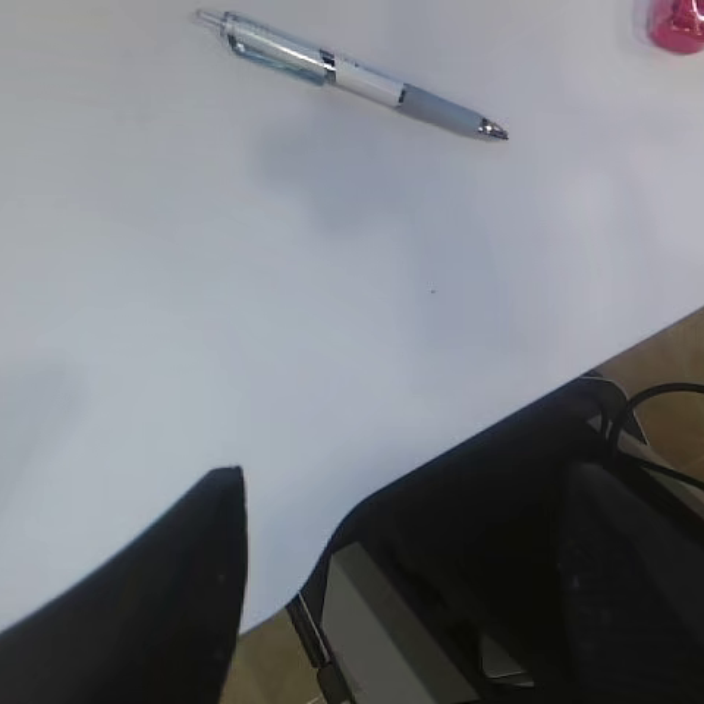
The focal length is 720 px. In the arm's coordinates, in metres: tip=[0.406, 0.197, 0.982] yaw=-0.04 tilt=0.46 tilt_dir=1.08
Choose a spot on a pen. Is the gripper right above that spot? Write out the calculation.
Pen: pixel (255, 43)
Where the gripper would land: (300, 419)
Error right in the picture ≈ -0.023 m
Error up in the picture ≈ 0.166 m
Picture right, in the arm's axes = (cos(yaw), sin(yaw)) = (cos(-0.04), sin(-0.04)) = (0.999, -0.040)
Picture up, in the arm's axes = (-sin(yaw), cos(yaw)) = (0.040, 0.999)
Move = error right × picture right + error up × picture up = -0.023 × (0.999, -0.040) + 0.166 × (0.040, 0.999) = (-0.016, 0.167) m
New position = tip + move = (0.406, 0.197) + (-0.016, 0.167) = (0.390, 0.364) m
Distance to move = √((-0.016)² + 0.167²) = 0.168 m
Lined up (within 0.02 m)? 0.168 ≥ 0.02, so no
